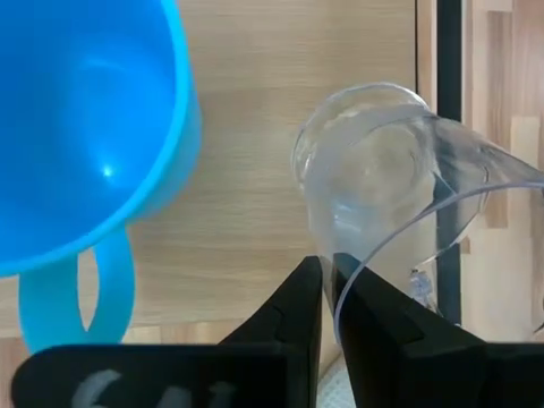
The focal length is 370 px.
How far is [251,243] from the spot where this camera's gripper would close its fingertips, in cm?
7.8

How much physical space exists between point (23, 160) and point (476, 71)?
0.381 metres

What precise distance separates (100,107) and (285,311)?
145mm

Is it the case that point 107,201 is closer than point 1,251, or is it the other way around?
point 1,251

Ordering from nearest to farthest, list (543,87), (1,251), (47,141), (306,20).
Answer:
(1,251), (47,141), (306,20), (543,87)

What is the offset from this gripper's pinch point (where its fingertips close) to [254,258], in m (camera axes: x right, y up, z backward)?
(-0.024, -0.007, -0.074)

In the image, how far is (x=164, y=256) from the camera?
0.579ft

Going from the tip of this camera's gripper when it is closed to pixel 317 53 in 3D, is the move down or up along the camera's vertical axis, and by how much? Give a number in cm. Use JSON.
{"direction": "up", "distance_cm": 9.8}

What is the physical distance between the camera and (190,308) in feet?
0.587

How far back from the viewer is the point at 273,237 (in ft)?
0.605

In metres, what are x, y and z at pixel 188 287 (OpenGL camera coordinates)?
(-0.040, -0.040, -0.178)

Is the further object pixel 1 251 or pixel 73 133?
pixel 73 133

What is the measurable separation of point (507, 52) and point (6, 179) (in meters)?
0.422

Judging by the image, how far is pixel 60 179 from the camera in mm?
157

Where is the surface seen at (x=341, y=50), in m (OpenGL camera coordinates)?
(0.037, 0.080, -0.190)

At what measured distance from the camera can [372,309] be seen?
7.0cm

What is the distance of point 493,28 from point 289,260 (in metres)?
0.339

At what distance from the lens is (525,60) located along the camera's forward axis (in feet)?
1.172

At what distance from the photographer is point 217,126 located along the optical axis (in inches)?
7.12

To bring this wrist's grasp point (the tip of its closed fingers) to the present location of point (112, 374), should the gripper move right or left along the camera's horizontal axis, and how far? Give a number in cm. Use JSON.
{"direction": "left", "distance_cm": 3.2}

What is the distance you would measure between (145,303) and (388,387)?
141 mm

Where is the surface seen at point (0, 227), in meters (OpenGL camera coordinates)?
(-0.078, -0.007, -0.109)

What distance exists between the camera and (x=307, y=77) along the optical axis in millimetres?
188

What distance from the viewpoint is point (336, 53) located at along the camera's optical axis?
190 millimetres

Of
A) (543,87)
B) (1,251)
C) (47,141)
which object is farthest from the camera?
(543,87)

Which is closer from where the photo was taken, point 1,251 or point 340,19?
point 1,251
